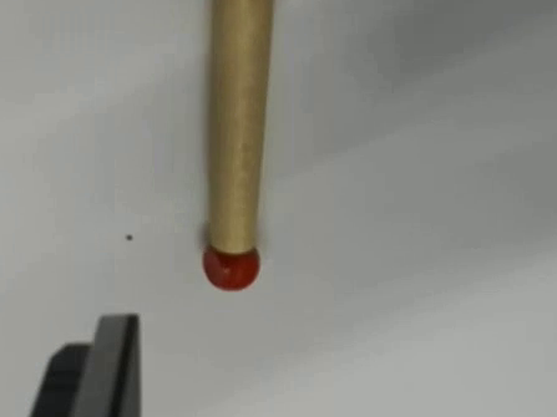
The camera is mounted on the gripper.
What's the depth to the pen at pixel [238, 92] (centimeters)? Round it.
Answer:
The distance between the lens and the pen at pixel [238, 92] is 21 centimeters.
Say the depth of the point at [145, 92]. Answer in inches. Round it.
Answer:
The depth of the point at [145, 92] is 8 inches.
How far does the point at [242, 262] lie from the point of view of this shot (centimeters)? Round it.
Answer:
Looking through the camera, the point at [242, 262] is about 23 centimeters away.
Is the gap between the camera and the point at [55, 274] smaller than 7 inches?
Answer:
no
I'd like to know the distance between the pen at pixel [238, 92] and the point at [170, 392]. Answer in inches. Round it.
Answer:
As the crow flies, the pen at pixel [238, 92] to the point at [170, 392] is 4 inches.
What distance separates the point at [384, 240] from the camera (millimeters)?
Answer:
The distance from the camera to the point at [384, 240] is 240 millimeters.
